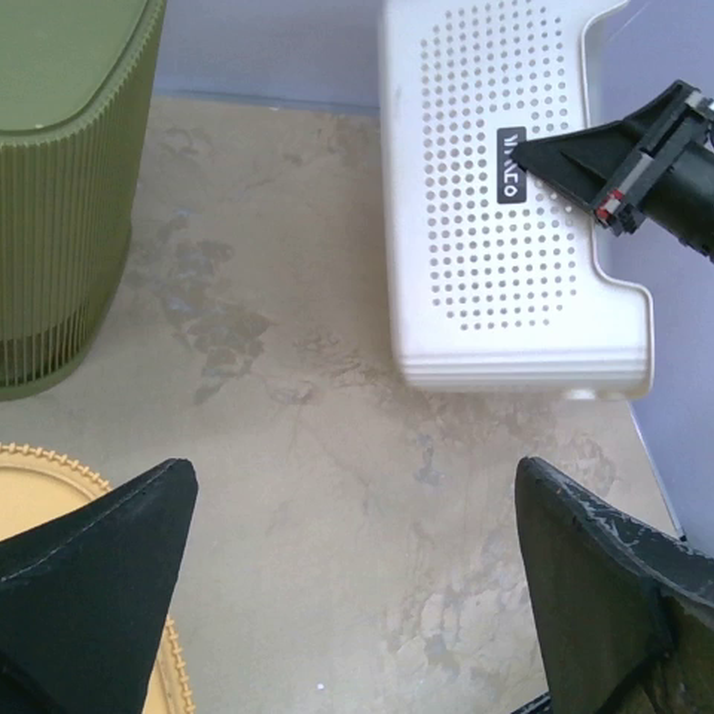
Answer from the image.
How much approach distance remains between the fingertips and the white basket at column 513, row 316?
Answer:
About 27 centimeters
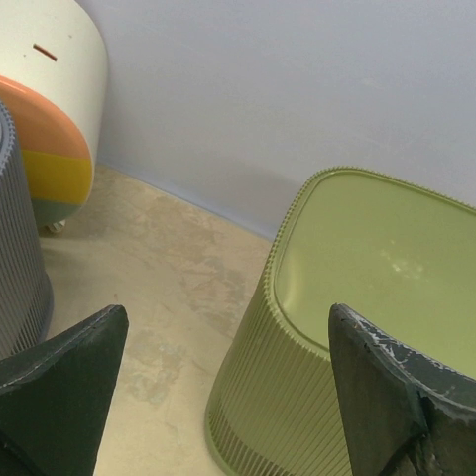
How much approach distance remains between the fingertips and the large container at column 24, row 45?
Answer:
About 31 centimeters
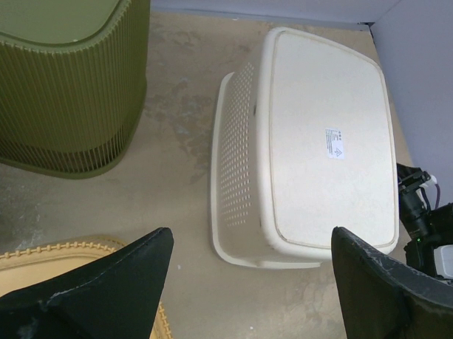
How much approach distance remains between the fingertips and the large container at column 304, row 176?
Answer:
About 21 centimeters
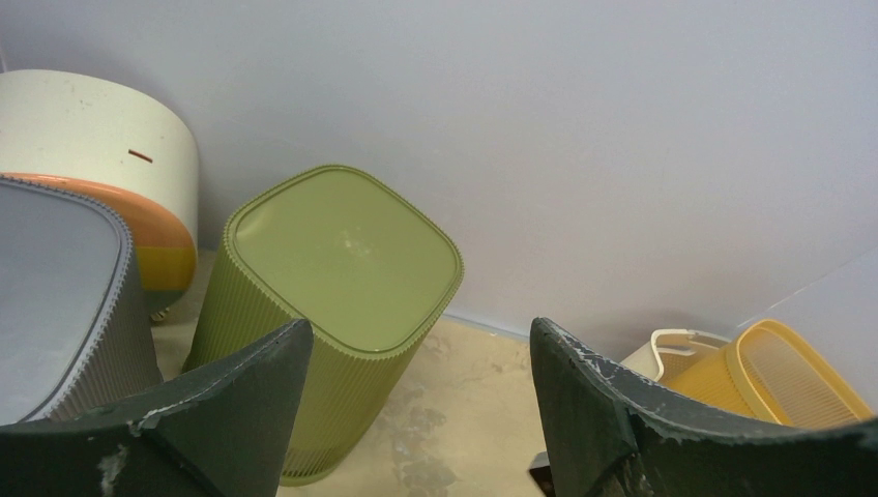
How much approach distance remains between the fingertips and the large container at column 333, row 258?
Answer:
About 19 centimeters
